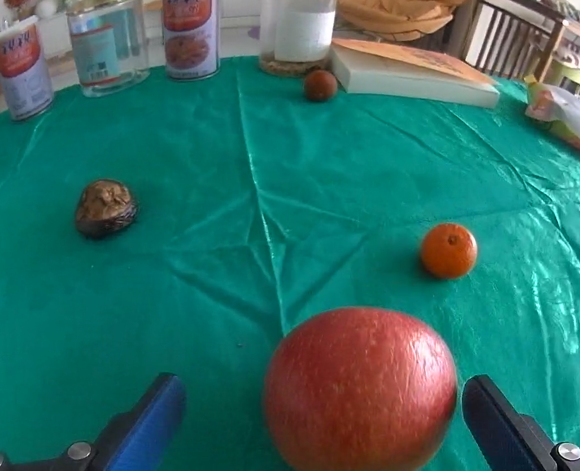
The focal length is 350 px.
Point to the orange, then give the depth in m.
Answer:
[448, 250], 0.178 m

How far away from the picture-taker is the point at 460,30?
1.854 metres

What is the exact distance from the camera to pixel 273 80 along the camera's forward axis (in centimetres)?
36.1

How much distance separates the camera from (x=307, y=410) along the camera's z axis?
8.9 cm

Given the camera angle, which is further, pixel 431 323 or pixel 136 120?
pixel 136 120

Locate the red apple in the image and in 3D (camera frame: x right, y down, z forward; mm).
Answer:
(361, 394), at (19, 43, 85)

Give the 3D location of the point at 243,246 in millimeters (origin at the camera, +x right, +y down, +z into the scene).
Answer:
(-27, 6, 198)

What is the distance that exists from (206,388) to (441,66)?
0.425 meters

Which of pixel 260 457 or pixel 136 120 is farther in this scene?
pixel 136 120

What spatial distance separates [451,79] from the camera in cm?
35.0

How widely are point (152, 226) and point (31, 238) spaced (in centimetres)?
9.8

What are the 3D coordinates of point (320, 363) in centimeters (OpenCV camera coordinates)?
(0.8, 3.6, 9.2)

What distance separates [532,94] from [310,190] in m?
0.389

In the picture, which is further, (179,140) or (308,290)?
(179,140)

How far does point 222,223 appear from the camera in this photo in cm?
21.0

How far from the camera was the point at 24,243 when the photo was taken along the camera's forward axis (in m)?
0.194

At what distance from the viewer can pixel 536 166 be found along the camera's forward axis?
293 millimetres

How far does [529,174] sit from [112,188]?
35.2 centimetres

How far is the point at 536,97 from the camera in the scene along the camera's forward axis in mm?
359
